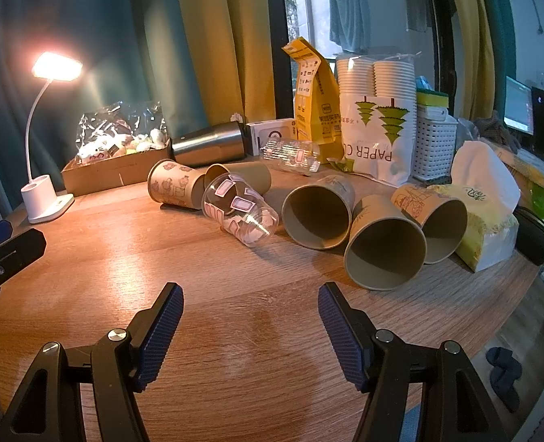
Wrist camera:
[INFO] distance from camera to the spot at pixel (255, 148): 57.3 cm
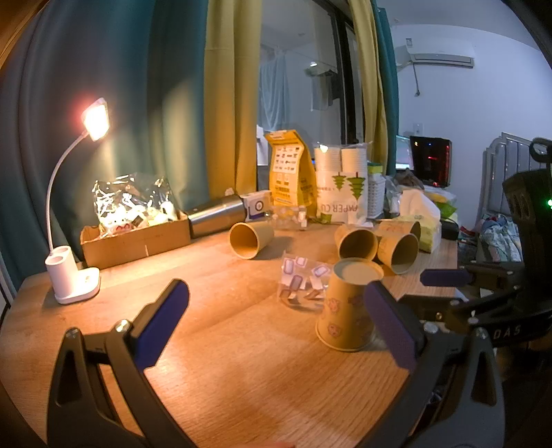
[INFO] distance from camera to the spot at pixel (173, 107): 41.7 cm
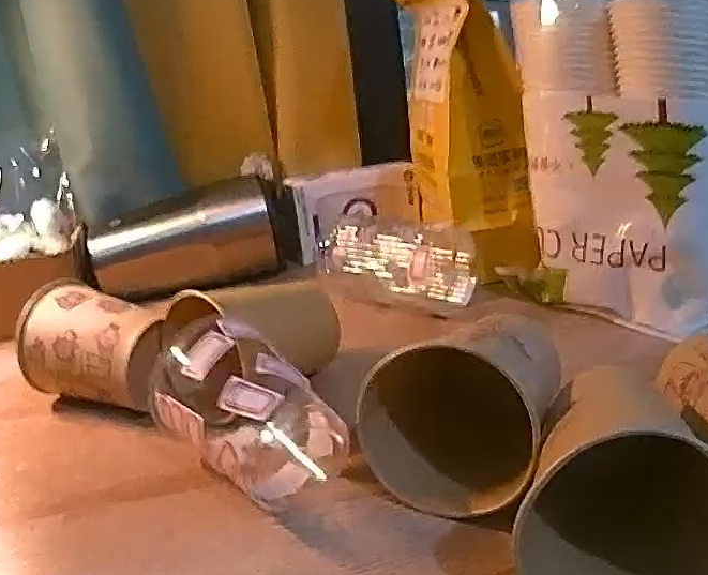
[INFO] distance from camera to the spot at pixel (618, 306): 41.2 cm
